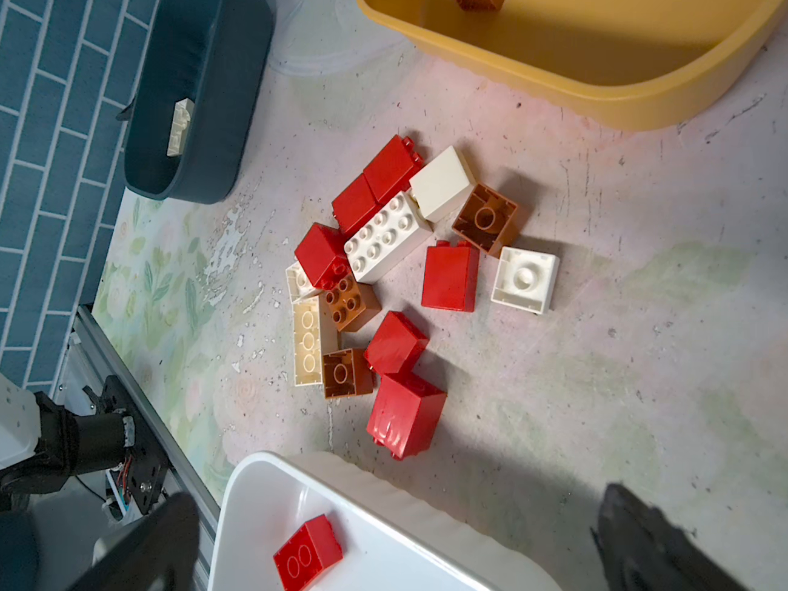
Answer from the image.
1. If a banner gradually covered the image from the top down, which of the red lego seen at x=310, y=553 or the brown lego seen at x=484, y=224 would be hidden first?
The brown lego.
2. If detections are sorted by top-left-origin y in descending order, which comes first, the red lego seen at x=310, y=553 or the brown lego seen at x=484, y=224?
The red lego.
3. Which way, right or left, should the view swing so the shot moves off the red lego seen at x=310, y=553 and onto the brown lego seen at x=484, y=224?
Right.
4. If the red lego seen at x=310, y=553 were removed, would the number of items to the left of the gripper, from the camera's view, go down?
Yes.
